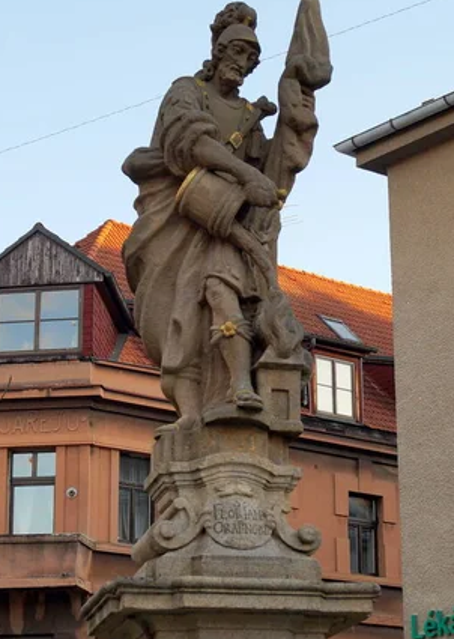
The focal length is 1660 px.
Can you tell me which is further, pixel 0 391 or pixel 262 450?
pixel 0 391

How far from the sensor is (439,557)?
21020 millimetres

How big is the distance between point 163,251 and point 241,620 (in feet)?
6.85

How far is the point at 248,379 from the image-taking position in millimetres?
8274

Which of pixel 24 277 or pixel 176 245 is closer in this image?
pixel 176 245

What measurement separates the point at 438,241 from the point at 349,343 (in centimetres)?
1167

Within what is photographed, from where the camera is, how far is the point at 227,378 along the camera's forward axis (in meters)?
8.40

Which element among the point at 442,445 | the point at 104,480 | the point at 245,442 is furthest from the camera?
the point at 104,480

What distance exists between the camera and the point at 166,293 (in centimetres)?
875

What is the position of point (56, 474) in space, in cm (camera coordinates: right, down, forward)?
(-300, 272, 2928)

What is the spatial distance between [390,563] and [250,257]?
25.5 meters

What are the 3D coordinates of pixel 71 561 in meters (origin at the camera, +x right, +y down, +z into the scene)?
(-2.64, 4.10, 28.22)

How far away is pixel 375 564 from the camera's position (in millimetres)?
33235

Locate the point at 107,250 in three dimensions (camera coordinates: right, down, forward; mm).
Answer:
(-2483, -1437, 34478)

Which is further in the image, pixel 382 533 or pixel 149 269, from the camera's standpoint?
pixel 382 533

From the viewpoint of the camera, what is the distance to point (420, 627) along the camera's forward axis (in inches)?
837

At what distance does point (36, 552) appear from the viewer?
28.4 meters

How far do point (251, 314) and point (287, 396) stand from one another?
1.51ft

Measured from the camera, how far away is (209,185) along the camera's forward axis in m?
8.55

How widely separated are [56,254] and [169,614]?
23.2 metres

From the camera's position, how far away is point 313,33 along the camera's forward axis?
359 inches

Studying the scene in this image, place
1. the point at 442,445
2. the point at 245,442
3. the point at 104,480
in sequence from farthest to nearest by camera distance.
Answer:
the point at 104,480
the point at 442,445
the point at 245,442

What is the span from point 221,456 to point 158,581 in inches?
30.6
